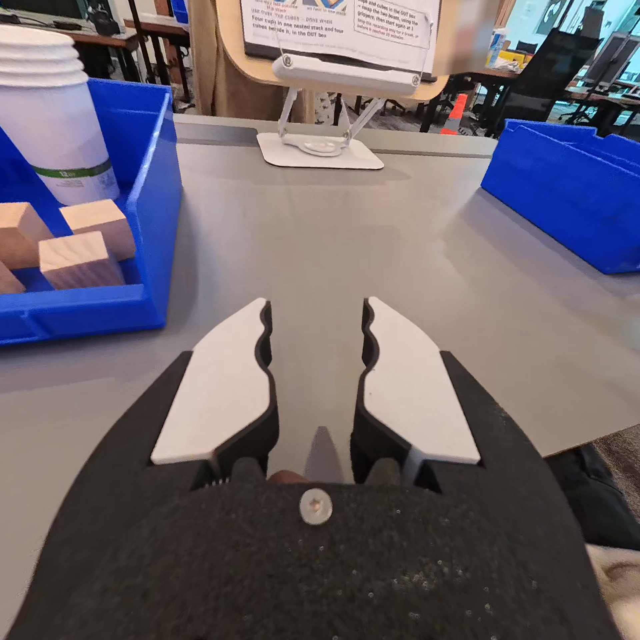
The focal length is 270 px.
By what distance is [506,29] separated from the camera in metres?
1.987

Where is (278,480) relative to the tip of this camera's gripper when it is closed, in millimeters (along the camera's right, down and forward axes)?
(-22, 99, 7)

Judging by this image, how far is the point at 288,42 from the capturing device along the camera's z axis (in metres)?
0.342

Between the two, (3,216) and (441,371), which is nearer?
(441,371)

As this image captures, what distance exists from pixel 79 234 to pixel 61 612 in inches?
9.88

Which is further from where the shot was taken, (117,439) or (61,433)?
(61,433)

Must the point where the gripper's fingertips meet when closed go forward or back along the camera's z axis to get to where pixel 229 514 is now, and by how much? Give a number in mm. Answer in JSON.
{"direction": "back", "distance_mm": 95}

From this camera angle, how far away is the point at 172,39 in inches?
66.99

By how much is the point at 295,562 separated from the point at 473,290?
12.30 inches

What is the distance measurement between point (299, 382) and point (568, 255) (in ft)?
1.395

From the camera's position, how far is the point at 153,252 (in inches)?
7.03

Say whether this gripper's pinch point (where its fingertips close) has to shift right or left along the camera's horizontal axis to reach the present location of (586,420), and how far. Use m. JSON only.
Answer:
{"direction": "right", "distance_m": 0.204}

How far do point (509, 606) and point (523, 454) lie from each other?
32mm

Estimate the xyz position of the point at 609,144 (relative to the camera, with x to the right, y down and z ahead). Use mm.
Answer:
(511, -310, 474)

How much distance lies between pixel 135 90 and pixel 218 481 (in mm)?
417

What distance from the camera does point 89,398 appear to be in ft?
0.557

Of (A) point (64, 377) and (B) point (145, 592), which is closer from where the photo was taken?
(B) point (145, 592)

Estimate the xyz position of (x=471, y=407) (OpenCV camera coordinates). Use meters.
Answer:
(0.041, 0.023, 0.072)

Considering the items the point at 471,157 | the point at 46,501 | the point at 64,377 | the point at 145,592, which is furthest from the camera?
the point at 471,157

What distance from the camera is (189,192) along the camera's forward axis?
0.358 meters

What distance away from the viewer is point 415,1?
373 mm

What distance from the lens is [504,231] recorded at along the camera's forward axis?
39.9cm

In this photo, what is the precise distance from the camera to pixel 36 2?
1.796m

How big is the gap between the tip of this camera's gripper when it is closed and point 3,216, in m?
0.269

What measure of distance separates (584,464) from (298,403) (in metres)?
0.387

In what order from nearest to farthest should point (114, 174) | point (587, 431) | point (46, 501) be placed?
1. point (46, 501)
2. point (587, 431)
3. point (114, 174)

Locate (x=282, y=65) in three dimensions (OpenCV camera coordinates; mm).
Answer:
(-47, -319, 337)
